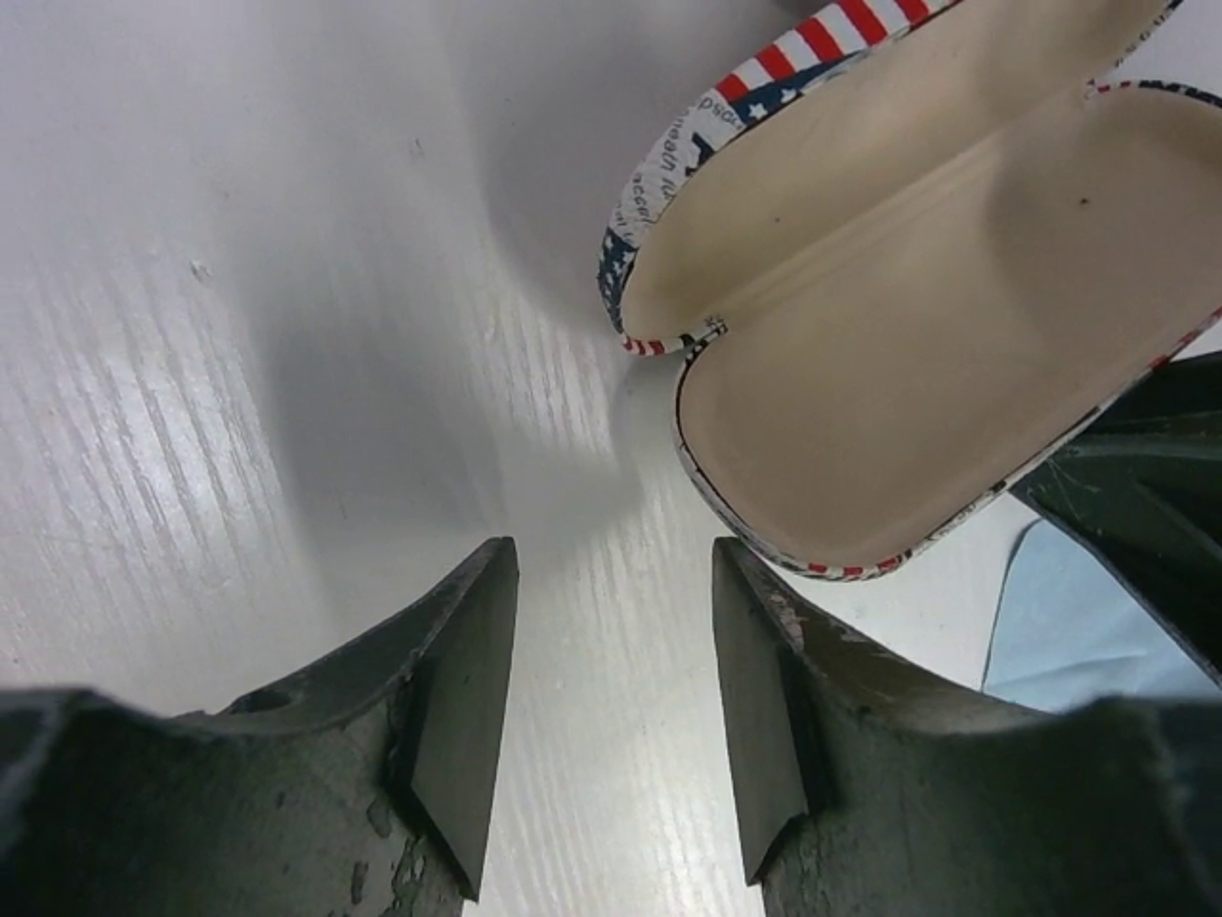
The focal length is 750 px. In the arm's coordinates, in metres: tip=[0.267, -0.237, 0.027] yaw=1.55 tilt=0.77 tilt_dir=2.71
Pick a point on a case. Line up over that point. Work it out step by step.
Case: pixel (913, 243)
Spot straight below the gripper: (584, 531)
Gap right in the image ≈ 0.075 m
Gap up in the image ≈ 0.063 m
Image right, in the arm's axes = (cos(yaw), sin(yaw)) = (cos(1.55), sin(1.55)) = (0.021, 1.000)
Image up, in the arm's axes = (-sin(yaw), cos(yaw)) = (-1.000, 0.021)
Move = gap right × image right + gap up × image up = 0.075 × (0.021, 1.000) + 0.063 × (-1.000, 0.021) = (-0.061, 0.076) m
Goal = tip + move = (0.267, -0.237) + (-0.061, 0.076) = (0.206, -0.161) m
Distance to move = √((-0.061)² + 0.076²) = 0.097 m
Lined up to begin with (within 0.02 m)? 0.097 ≥ 0.02, so no
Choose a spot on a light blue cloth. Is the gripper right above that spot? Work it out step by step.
Light blue cloth: pixel (1075, 640)
Spot straight below the gripper: (584, 531)
Gap right in the image ≈ 0.164 m
Gap up in the image ≈ -0.056 m
Image right, in the arm's axes = (cos(yaw), sin(yaw)) = (cos(1.55), sin(1.55)) = (0.021, 1.000)
Image up, in the arm's axes = (-sin(yaw), cos(yaw)) = (-1.000, 0.021)
Move = gap right × image right + gap up × image up = 0.164 × (0.021, 1.000) + (-0.056) × (-1.000, 0.021) = (0.059, 0.163) m
Goal = tip + move = (0.267, -0.237) + (0.059, 0.163) = (0.326, -0.074) m
Distance to move = √(0.059² + 0.163²) = 0.173 m
Lined up (within 0.02 m)? 0.173 ≥ 0.02, so no
